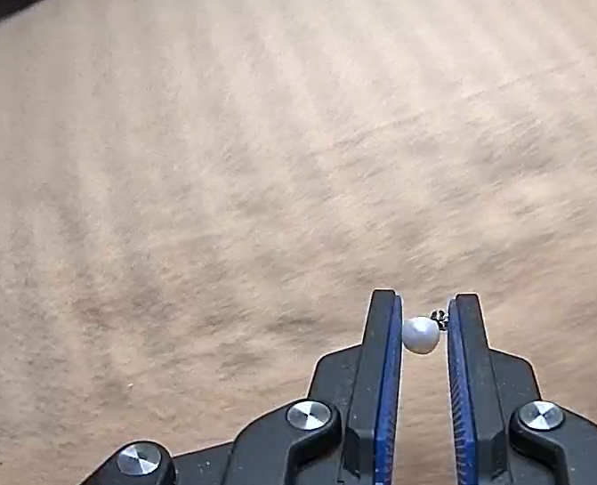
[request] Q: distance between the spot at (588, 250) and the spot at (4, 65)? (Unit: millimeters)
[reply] 262 millimeters
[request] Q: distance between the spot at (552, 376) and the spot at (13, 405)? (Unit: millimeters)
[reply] 169 millimeters
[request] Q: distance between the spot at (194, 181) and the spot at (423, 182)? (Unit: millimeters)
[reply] 81 millimeters
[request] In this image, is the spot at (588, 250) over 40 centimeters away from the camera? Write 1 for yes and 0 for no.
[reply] 0
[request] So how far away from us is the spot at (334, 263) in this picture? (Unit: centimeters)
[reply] 17.5 centimeters
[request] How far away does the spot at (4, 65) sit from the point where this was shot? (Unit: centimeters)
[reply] 22.4 centimeters
